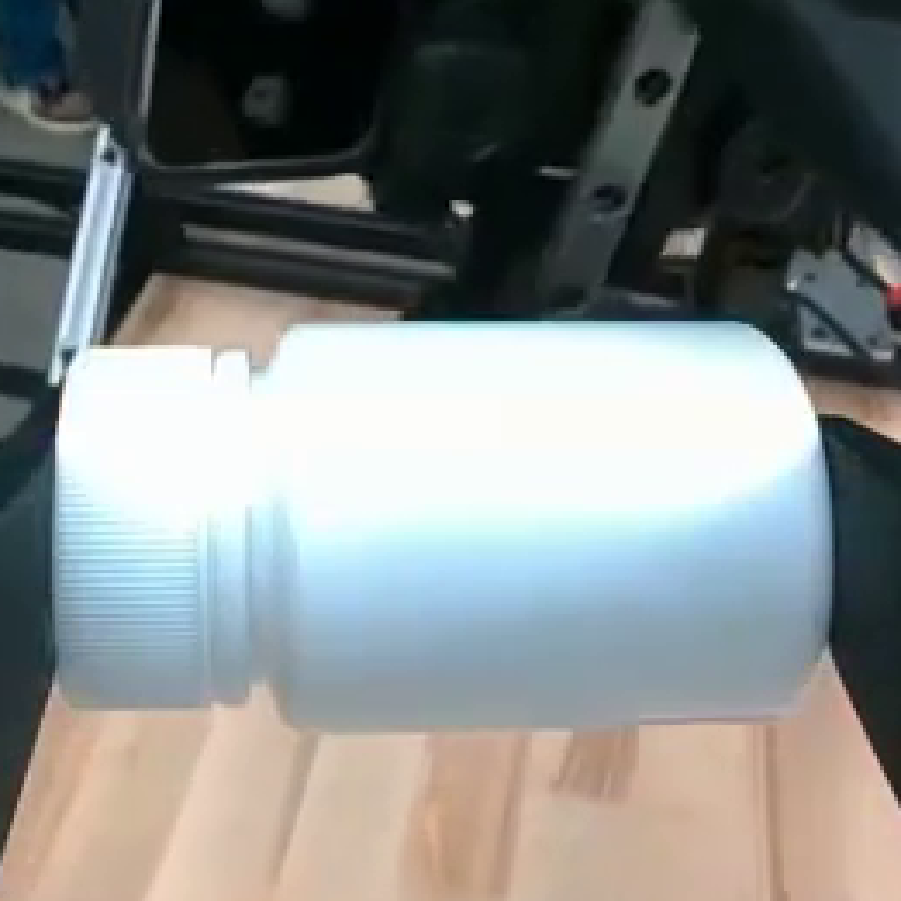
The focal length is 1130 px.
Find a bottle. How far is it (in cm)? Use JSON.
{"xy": [457, 522], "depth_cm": 9.7}
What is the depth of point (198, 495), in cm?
9.8
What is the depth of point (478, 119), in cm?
15.9
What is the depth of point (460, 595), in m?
0.10
